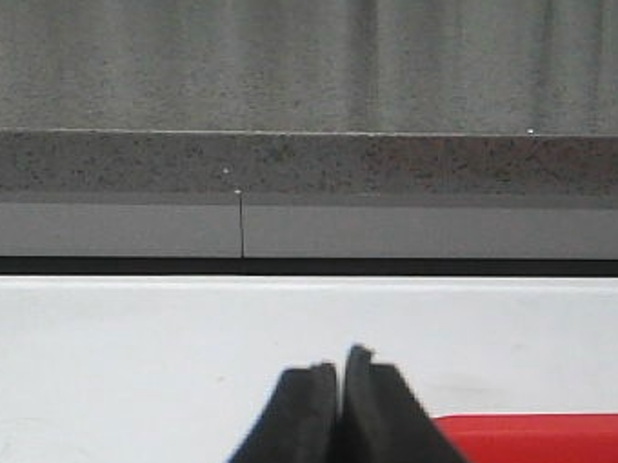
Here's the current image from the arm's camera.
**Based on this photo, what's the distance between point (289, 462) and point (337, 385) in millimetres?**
27 millimetres

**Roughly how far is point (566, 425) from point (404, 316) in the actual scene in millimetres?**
159 millimetres

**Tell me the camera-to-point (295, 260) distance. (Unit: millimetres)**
581 millimetres

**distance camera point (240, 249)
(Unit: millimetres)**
575 millimetres

